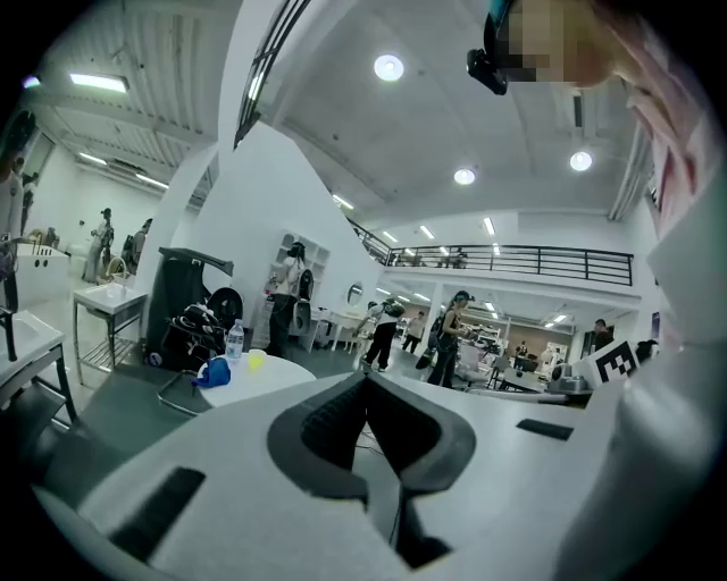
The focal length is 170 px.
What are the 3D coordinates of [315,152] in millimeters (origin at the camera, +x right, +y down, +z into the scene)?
(-1681, -4864, 5026)

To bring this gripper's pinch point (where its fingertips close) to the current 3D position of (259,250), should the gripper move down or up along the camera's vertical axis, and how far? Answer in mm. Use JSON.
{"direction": "up", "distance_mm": 673}

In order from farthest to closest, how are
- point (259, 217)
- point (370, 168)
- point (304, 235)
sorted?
point (370, 168) > point (304, 235) > point (259, 217)

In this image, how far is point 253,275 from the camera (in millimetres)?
2442

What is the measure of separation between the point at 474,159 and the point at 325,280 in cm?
520.5

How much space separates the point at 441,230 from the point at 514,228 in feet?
9.530

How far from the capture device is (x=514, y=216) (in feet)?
15.226

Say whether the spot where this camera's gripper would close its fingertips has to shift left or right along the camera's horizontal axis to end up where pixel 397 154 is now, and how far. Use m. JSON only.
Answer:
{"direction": "right", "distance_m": 1.069}

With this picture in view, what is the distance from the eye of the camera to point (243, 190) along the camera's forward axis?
2175 millimetres

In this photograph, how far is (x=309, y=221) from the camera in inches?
116.12

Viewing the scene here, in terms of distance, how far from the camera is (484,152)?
128.28 inches

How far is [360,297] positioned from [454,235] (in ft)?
17.131

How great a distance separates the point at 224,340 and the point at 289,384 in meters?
0.619

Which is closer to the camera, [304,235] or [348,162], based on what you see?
[304,235]

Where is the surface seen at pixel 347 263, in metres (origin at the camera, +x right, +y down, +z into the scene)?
(-0.329, -0.534, 3.598)

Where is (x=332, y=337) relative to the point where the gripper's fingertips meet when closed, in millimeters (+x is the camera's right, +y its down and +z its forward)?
(-588, 885, 3072)

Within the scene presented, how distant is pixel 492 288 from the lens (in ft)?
12.688

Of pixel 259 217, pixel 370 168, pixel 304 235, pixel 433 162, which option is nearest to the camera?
pixel 259 217

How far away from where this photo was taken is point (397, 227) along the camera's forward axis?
7006 millimetres

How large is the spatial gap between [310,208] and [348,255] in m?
1.228

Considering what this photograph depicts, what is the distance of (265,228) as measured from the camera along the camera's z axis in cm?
248.0

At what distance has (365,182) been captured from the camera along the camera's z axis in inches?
233.10

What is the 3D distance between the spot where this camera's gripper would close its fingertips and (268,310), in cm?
251.2

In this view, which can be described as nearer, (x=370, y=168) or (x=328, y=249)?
(x=328, y=249)

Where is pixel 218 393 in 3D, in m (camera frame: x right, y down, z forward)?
(-0.445, 0.324, 0.386)

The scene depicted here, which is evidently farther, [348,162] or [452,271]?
[348,162]

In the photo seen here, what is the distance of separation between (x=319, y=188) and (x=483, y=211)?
221.02 inches
